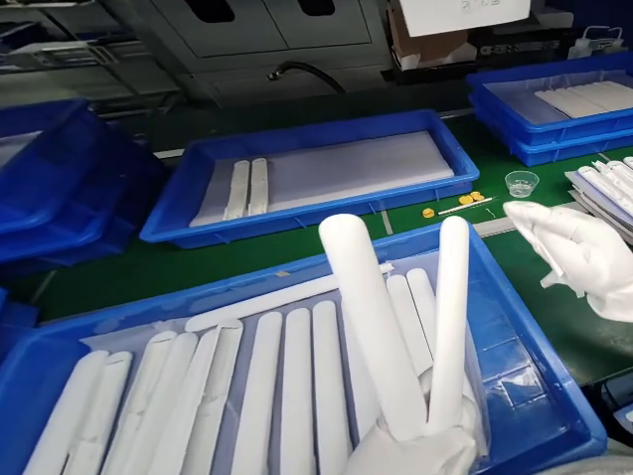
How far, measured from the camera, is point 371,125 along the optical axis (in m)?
0.837

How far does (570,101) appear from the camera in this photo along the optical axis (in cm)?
57.6

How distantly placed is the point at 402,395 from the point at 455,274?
0.118m

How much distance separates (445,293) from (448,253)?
0.042 m

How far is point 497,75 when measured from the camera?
683 millimetres

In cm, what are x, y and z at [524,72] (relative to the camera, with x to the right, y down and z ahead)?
(50.8, -60.1, 65.9)

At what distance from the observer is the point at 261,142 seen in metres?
0.895

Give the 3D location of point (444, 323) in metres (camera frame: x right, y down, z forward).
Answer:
(0.092, 0.092, 0.240)

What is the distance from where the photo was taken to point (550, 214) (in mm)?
203

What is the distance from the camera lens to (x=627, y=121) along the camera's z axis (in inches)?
16.43

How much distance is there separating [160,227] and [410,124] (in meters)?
0.591

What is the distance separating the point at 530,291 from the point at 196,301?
0.502 meters

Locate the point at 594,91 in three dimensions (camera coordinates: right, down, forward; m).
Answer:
(0.676, -0.515, 0.565)

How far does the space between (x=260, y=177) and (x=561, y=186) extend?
0.639 metres

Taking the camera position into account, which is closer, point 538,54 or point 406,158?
point 406,158

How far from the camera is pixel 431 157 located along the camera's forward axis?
0.675 m

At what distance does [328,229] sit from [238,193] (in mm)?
576

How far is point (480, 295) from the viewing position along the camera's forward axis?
390mm

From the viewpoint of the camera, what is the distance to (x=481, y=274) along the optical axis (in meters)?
0.387
